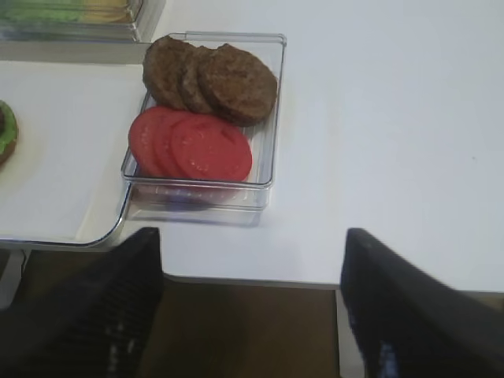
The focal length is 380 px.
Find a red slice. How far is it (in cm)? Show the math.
Pixel: (210, 150)
Opposite edges: (171, 145), (250, 149)
Apparent size = √((250 - 171)² + (149 - 145)²) = 79 px
Physical size ≈ 8.0 cm
Depth = focal length · physical size / apparent size = 380 · 8.0 / 79 = 38.5 cm
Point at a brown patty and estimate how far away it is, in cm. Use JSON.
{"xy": [190, 90], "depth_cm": 38.1}
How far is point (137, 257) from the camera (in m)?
0.097
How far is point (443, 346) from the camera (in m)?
0.062
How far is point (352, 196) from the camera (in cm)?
37.2
